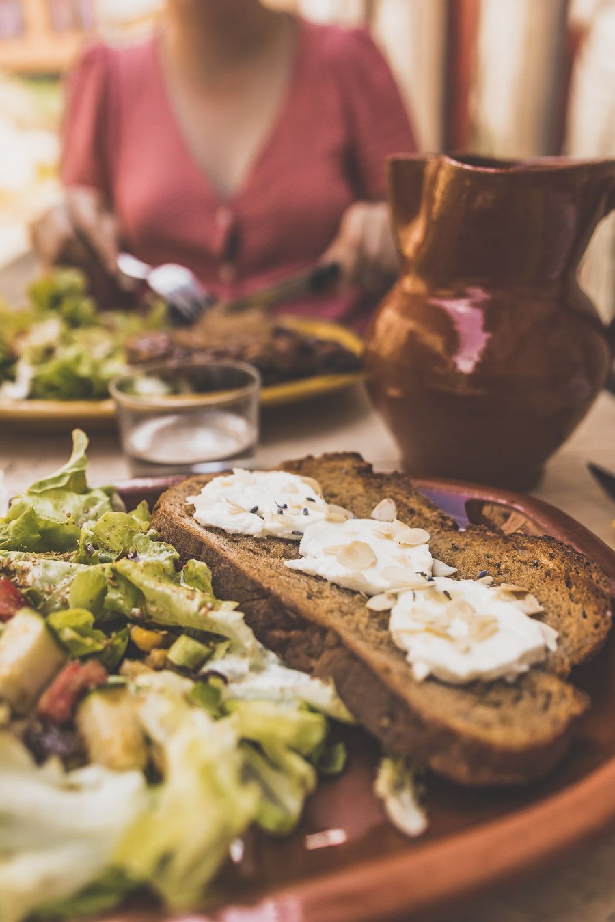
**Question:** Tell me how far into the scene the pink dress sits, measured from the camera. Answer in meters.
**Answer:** 1.35 metres.

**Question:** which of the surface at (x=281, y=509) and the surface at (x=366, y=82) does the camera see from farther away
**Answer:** The surface at (x=366, y=82).

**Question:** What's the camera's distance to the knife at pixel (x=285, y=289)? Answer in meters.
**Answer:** 1.20 metres.

